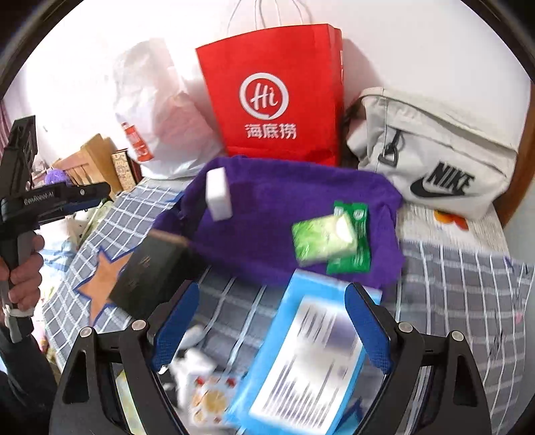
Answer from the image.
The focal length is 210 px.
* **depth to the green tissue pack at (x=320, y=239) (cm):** 23.9
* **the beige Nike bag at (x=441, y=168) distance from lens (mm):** 225
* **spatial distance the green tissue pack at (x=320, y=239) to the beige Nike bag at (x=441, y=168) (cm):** 22.7
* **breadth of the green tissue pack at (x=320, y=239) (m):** 0.076
